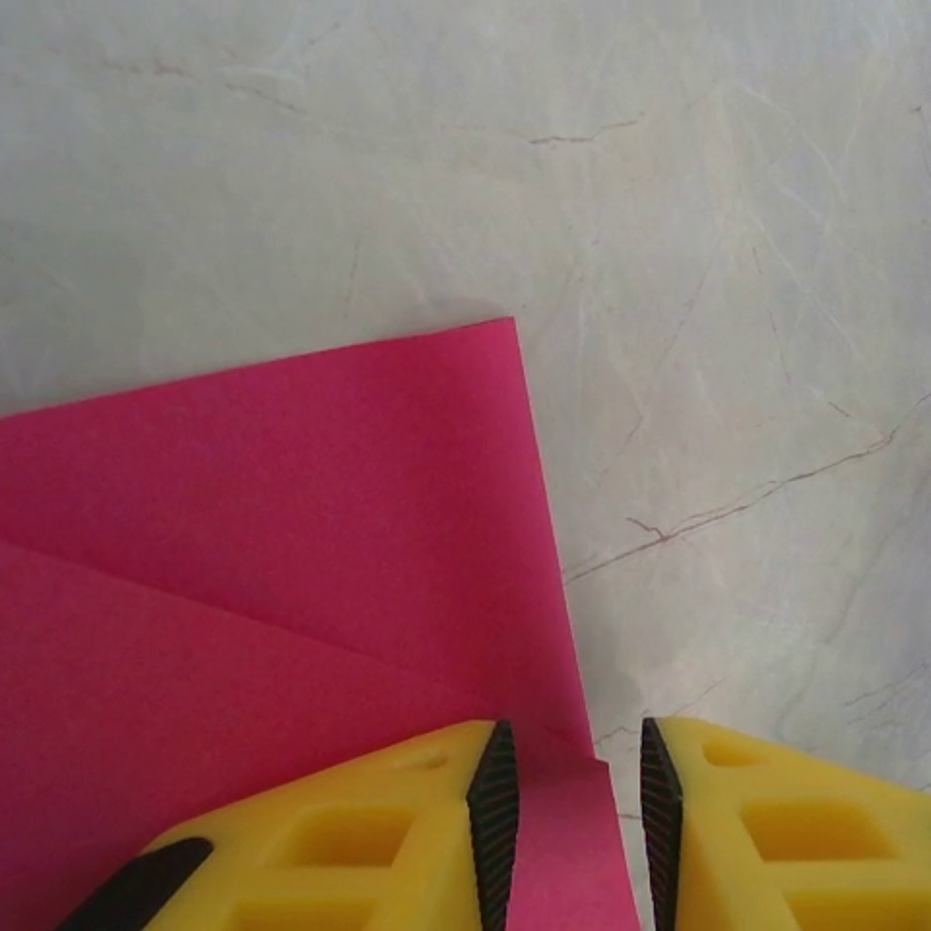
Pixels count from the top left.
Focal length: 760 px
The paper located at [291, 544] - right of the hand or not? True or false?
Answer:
false
